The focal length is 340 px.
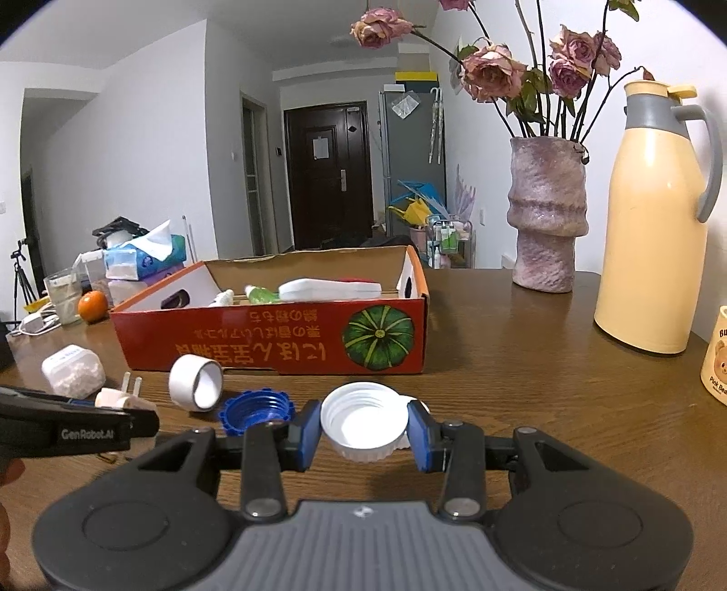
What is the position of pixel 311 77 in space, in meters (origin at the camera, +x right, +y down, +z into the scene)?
(-0.743, -3.466, 3.691)

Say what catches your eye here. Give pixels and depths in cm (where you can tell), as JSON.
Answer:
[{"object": "vase", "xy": [548, 218], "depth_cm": 42.0}, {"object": "flask", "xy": [654, 227]}]

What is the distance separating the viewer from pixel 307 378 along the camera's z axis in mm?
296

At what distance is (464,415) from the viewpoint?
0.237 metres

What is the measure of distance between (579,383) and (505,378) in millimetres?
71

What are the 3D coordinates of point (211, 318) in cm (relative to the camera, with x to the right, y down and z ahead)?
(-13.7, -0.9, 27.9)

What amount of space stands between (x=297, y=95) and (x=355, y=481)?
198.90 inches

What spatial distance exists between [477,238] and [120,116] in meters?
3.340

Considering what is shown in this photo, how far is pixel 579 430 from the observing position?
0.665 ft

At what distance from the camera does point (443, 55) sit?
2.045 metres

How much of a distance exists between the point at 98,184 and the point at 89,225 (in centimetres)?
44.9

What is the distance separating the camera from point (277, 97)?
3843mm

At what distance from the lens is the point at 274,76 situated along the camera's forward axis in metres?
3.564

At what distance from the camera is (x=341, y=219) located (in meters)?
4.628

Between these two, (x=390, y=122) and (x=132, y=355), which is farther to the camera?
(x=390, y=122)

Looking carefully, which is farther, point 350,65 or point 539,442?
point 350,65

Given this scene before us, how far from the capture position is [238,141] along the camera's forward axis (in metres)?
2.906

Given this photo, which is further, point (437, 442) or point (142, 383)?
point (142, 383)
